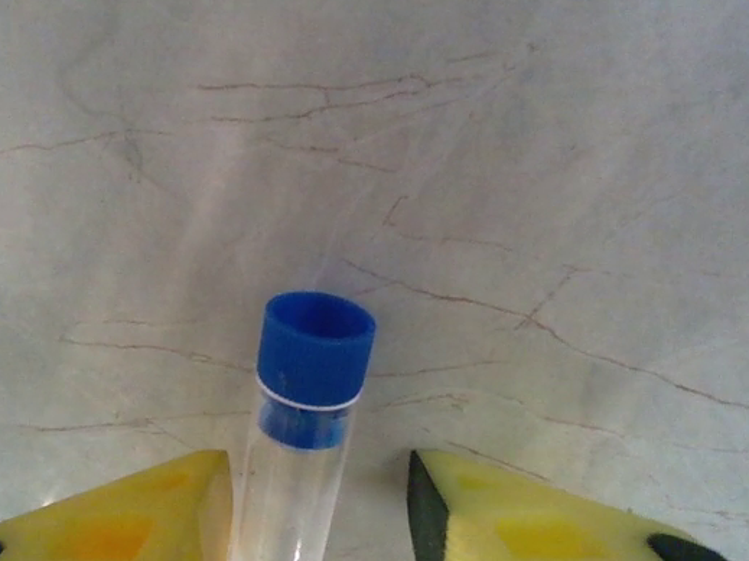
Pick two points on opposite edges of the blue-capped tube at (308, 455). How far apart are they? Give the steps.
True size ≈ 1.6 cm
Endpoints: (247, 446), (344, 461)
Size in pixels = √((344 − 247)² + (461 − 446)²) = 98 px
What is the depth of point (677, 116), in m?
0.07
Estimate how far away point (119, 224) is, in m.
0.09
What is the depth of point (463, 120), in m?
0.07
